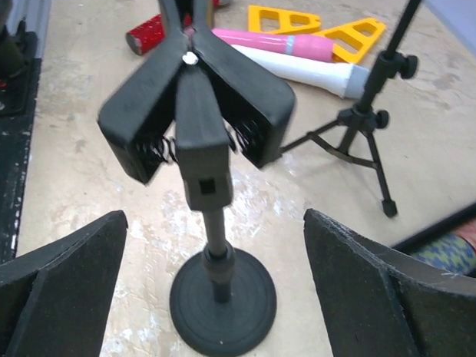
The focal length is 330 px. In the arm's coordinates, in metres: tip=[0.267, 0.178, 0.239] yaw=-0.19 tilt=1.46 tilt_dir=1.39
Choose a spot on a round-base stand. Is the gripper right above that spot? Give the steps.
Round-base stand: at (223, 329)
Spot straight below the gripper: (212, 236)
Error right in the image: about 0.003 m
Error up in the image: about 0.007 m, after correcting for the viewing angle (in raw pixels, the point is below the landing spot)
Image right, in the arm's axes = (cos(yaw), sin(yaw)) = (cos(-0.19), sin(-0.19)) = (0.982, -0.189)
Image up, in the arm's axes = (-sin(yaw), cos(yaw)) = (0.189, 0.982)
Move = error right * image right + error up * image up = 0.003 * (0.982, -0.189) + 0.007 * (0.189, 0.982) = (0.004, 0.006) m
Target = tip + move = (0.267, 0.178) + (0.004, 0.006) = (0.271, 0.184) m
Length of the move = sqrt(0.004^2 + 0.006^2) = 0.007 m
Lined up (within 0.02 m)? 0.007 < 0.02, so yes
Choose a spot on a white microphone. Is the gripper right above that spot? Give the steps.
White microphone: at (338, 77)
Spot straight below the gripper: (212, 236)
Error right in the image: about 0.168 m
Error up in the image: about 0.324 m
Image right, in the arm's axes = (cos(yaw), sin(yaw)) = (cos(-0.19), sin(-0.19)) = (0.982, -0.189)
Image up, in the arm's axes = (-sin(yaw), cos(yaw)) = (0.189, 0.982)
Move = error right * image right + error up * image up = 0.168 * (0.982, -0.189) + 0.324 * (0.189, 0.982) = (0.226, 0.286) m
Target = tip + move = (0.267, 0.178) + (0.226, 0.286) = (0.493, 0.464) m
Length of the move = sqrt(0.226^2 + 0.286^2) = 0.365 m
Lined up (within 0.02 m)? 0.365 >= 0.02, so no
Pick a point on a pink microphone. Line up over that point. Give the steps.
Pink microphone: at (309, 46)
Spot straight below the gripper: (212, 236)
Error right in the image: about 0.138 m
Error up in the image: about 0.392 m
Image right, in the arm's axes = (cos(yaw), sin(yaw)) = (cos(-0.19), sin(-0.19)) = (0.982, -0.189)
Image up, in the arm's axes = (-sin(yaw), cos(yaw)) = (0.189, 0.982)
Move = error right * image right + error up * image up = 0.138 * (0.982, -0.189) + 0.392 * (0.189, 0.982) = (0.210, 0.359) m
Target = tip + move = (0.267, 0.178) + (0.210, 0.359) = (0.477, 0.537) m
Length of the move = sqrt(0.210^2 + 0.359^2) = 0.416 m
Lined up before moving (within 0.02 m)? 0.416 >= 0.02, so no
